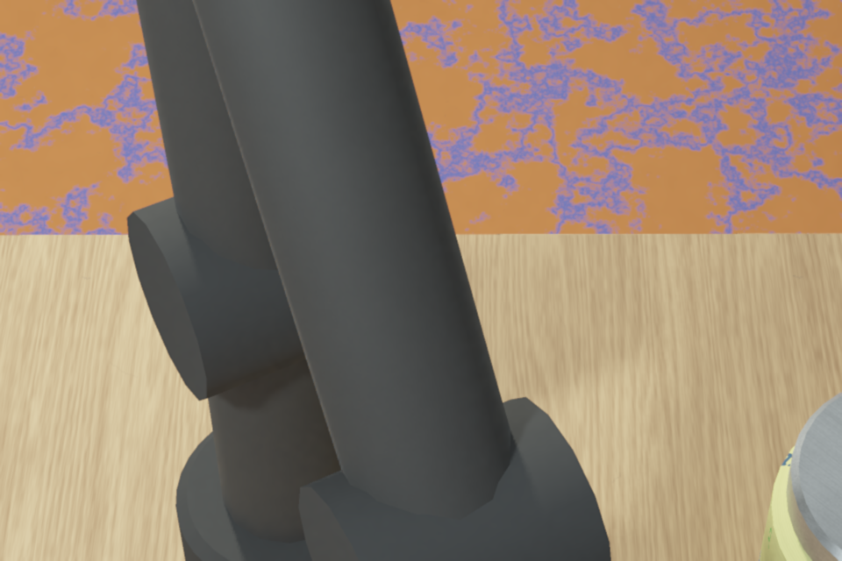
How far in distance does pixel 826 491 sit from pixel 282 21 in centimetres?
22.7

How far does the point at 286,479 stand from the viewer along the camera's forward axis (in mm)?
616

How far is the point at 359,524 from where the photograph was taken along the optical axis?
494 mm

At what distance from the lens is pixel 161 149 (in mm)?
2052

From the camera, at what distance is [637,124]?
206.7 cm

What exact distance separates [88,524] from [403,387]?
24.1cm

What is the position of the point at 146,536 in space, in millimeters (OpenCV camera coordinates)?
(-93, 87, 686)

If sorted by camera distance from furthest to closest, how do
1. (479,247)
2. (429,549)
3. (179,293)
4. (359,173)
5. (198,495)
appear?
1. (479,247)
2. (198,495)
3. (179,293)
4. (429,549)
5. (359,173)

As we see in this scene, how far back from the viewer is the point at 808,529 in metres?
0.571

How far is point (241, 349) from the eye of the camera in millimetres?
551

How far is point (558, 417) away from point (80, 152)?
4.598 feet

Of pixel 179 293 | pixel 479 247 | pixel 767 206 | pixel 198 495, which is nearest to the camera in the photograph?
pixel 179 293

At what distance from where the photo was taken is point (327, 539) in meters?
0.513

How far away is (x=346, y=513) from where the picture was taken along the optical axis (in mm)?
496

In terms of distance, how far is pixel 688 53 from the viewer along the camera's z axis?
213.5cm

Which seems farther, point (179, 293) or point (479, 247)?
point (479, 247)

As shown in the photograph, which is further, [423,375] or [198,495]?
[198,495]

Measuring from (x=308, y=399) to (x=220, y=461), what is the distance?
0.180ft

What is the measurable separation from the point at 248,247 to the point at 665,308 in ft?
0.821

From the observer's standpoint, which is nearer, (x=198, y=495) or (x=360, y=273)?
(x=360, y=273)

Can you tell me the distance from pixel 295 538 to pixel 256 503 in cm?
2.1

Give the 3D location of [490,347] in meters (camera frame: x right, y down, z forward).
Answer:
(0.025, 0.024, 0.738)

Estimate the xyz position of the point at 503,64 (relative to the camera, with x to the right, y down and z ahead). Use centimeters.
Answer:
(8.6, -22.7, 212.8)
